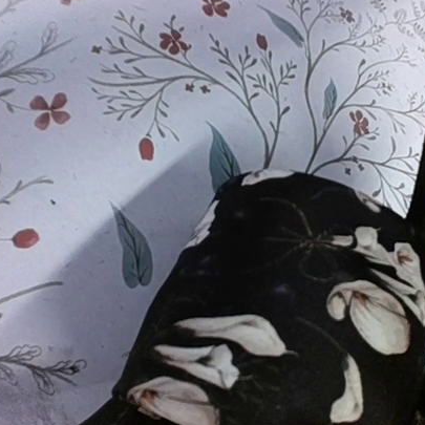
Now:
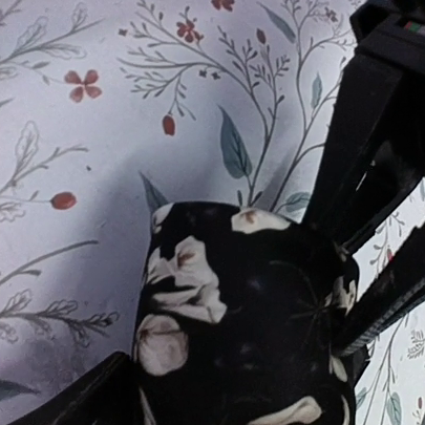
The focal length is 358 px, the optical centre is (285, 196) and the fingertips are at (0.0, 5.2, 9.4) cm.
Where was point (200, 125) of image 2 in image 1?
[185, 146]
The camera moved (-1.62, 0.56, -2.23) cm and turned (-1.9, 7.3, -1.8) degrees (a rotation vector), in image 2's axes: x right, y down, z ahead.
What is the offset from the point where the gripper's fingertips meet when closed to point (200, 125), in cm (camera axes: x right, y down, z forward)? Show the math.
Same point in image 1: (185, 146)
Lens distortion: small
Corrected for the turn = (185, 146) rotated by (1.9, -7.3, 1.8) degrees = (135, 127)
Parallax in x = 135 - 200 = -65 px
Pixels from centre = 135 - 285 = -150 px
Depth = (focal length * move right - pixels from centre * move ahead) / parallax = (358 * (-1.62) - (-150) * (-2.23)) / (-65) = (-579.96 - 334.5) / (-65) = -914.46 / (-65) = 14.1 cm
Right of the camera = (x - centre x) * depth / focal length = (200 - 285) * 14.1 / 358 = -3.3 cm
Down from the camera = (y - centre y) * depth / focal length = (125 - 196) * 14.1 / 358 = -2.8 cm
Offset = (right, down, depth) - fingertips = (-3.3, -2.8, 14.1) - (0.0, 5.2, 9.4) = (-3.3, -8.0, 4.7) cm
Between the fingers? no
